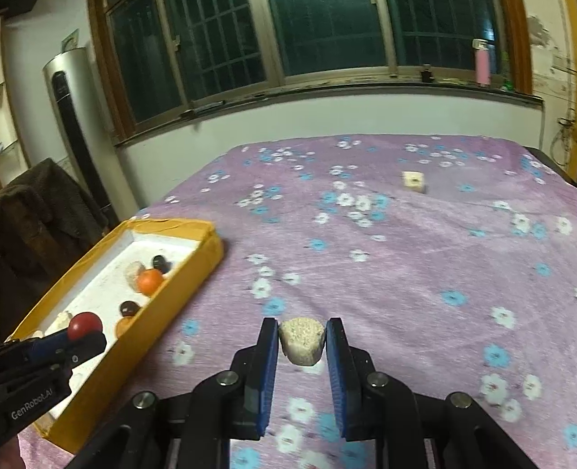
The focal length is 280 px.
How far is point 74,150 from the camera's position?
1334mm

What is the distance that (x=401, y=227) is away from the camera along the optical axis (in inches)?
11.75

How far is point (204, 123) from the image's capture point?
57.32 inches

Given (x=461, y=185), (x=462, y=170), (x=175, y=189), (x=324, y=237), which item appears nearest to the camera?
(x=324, y=237)

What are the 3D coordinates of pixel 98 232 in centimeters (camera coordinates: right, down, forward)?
(-77.4, -2.3, 93.6)

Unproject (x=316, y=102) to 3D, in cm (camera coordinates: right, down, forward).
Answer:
(12.5, -62.9, 120.3)

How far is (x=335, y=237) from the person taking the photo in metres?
0.310

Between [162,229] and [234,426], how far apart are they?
36.3 centimetres

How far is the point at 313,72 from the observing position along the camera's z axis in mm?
1224

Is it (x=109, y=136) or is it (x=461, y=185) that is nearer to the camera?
(x=461, y=185)

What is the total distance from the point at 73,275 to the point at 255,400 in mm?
401

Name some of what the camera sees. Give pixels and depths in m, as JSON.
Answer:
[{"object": "pink bottle", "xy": [482, 67], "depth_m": 0.798}, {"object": "small pale cube", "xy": [413, 180], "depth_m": 0.349}, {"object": "purple flowered cloth", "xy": [437, 275], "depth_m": 0.227}]

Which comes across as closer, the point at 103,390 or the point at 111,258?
the point at 103,390

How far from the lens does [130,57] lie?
147.3 centimetres

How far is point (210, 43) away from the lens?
135.0 centimetres

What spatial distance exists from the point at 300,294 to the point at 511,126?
130.3cm

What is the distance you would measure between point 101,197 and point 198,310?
173.7 cm

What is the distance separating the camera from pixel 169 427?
0.189 ft
